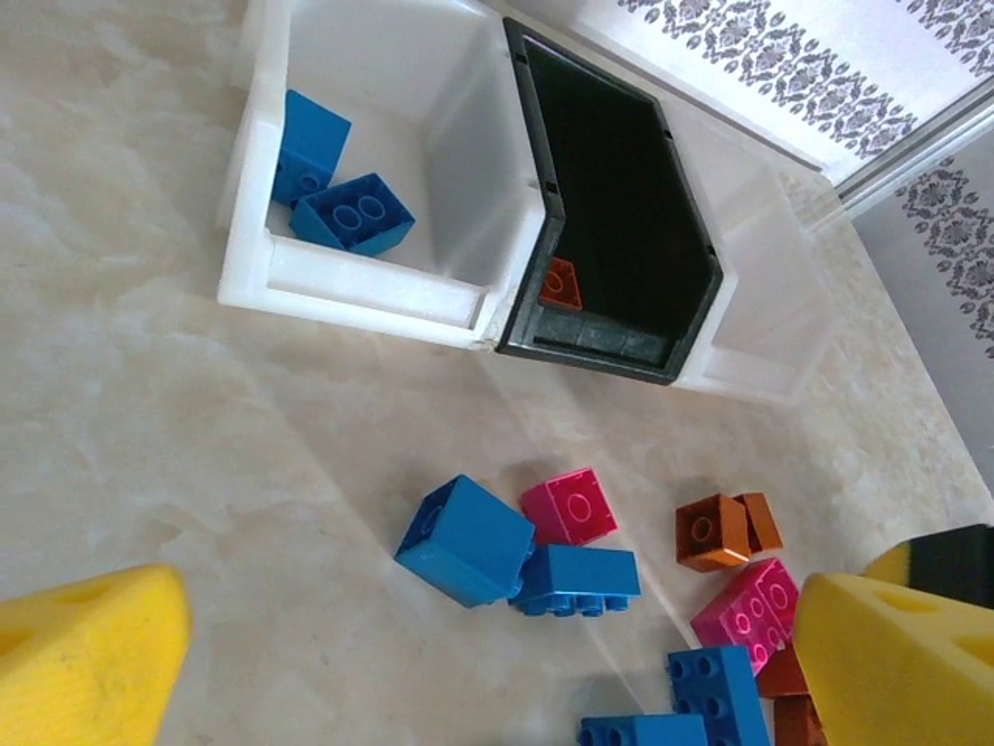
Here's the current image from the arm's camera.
Query: Which sideways nudge to the bigger blue lego near 712,679 is the risky one with the blue brick near 468,543 nearby, left or right from the camera's view?
Result: left
Query: If the arm reached for the image centre instead of the bigger blue lego near 712,679, which way would it need to shift to reach the bigger blue lego near 712,679, left or right?
Result: right
Query: If the orange brick near 712,524 were pushed straight away from the blue brick near 468,543, which way would it move from the camera's view, left or right?
Result: right
